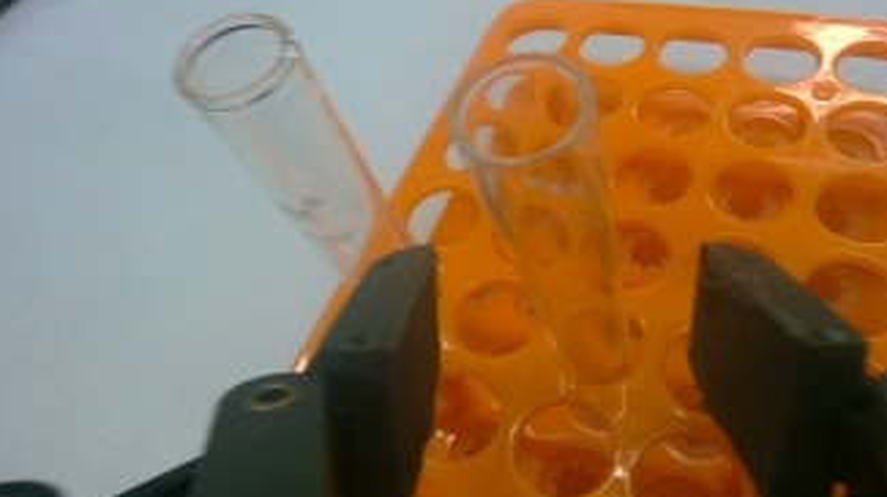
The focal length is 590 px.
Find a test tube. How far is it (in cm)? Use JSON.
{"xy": [244, 75], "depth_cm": 7.3}
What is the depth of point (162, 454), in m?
0.18
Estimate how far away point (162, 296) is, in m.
0.21
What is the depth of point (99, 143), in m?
0.26
